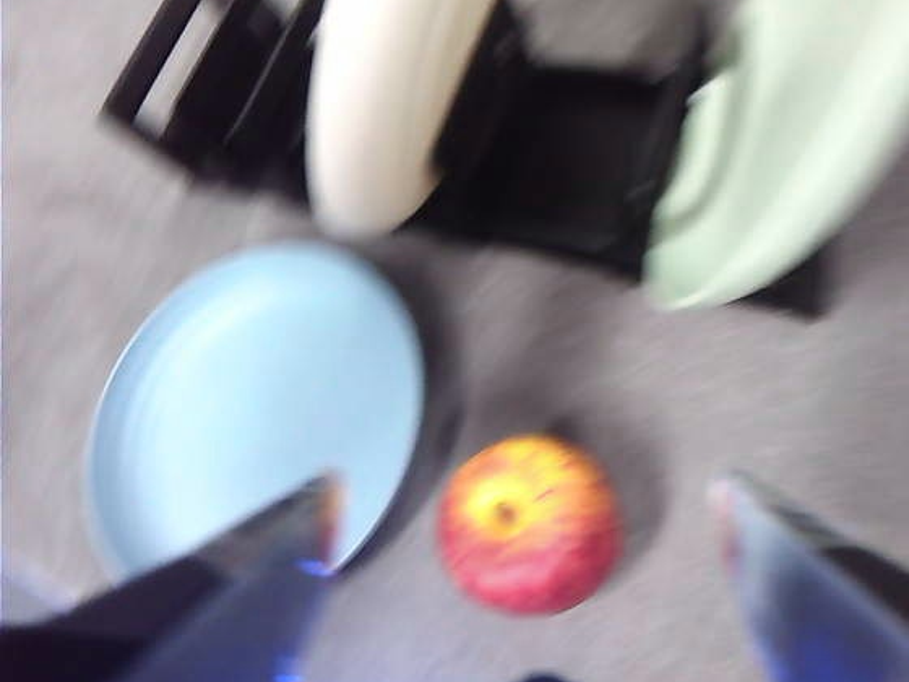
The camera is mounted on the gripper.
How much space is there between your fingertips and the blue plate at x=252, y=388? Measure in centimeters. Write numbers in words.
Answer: Thirty-two centimetres.
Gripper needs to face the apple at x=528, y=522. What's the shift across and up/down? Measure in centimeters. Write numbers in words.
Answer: Left: zero centimetres / down: nine centimetres.
